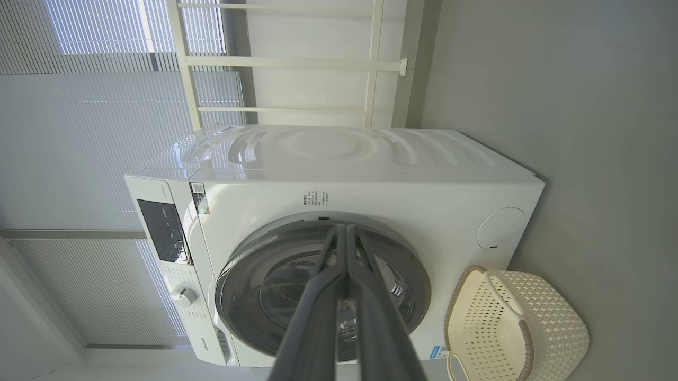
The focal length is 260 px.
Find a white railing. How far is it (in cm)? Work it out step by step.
Location: (371, 65)
Edges: (179, 65), (407, 62)
Size in pixels = √((407 - 179)² + (65 - 62)²) = 228 px
True size ≈ 92.7 cm
Depth = focal length × true size / size in pixels = 260 × 92.7 / 228 = 105.7 cm
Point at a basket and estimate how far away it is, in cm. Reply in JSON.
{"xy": [490, 318], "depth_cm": 62.7}
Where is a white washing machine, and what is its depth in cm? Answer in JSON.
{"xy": [243, 196], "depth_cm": 46.7}
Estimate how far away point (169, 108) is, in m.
1.254
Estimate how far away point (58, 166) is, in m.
1.354
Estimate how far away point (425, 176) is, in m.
0.490
